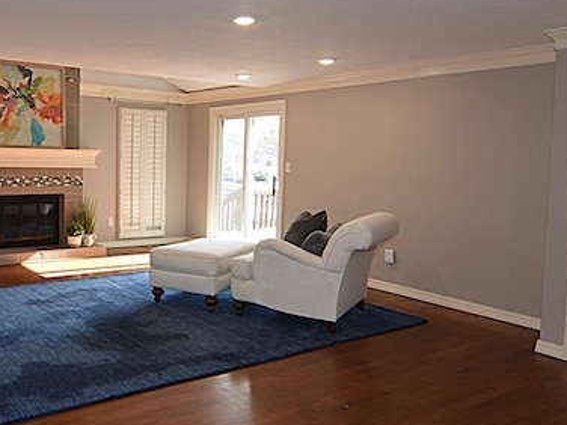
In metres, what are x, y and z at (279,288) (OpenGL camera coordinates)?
(-0.04, -0.62, -4.81)

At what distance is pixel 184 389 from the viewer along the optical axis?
349 centimetres

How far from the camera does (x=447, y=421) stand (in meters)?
3.26

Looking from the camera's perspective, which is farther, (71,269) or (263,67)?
(71,269)

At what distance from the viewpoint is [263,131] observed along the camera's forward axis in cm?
806

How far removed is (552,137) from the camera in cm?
447

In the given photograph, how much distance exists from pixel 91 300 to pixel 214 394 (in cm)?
229

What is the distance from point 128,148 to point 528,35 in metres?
5.87

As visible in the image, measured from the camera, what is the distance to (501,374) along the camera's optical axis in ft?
13.1

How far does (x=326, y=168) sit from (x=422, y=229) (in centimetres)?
143

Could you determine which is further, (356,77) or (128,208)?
(128,208)

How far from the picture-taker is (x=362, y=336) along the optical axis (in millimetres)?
4668

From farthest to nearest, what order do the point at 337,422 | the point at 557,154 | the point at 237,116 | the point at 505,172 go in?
the point at 237,116
the point at 505,172
the point at 557,154
the point at 337,422

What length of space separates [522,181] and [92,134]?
5.68 metres

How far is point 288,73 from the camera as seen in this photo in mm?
6134

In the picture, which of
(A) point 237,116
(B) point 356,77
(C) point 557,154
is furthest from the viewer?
(A) point 237,116

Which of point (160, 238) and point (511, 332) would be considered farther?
point (160, 238)

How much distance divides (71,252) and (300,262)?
401cm

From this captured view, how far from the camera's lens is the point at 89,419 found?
3050 millimetres

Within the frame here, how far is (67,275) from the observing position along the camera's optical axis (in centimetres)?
641

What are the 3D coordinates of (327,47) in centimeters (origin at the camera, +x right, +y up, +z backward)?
(35, 132, -468)

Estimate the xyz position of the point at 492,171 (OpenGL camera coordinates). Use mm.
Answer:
(1825, 368, -5278)

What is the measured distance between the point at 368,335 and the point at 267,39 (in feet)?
7.97
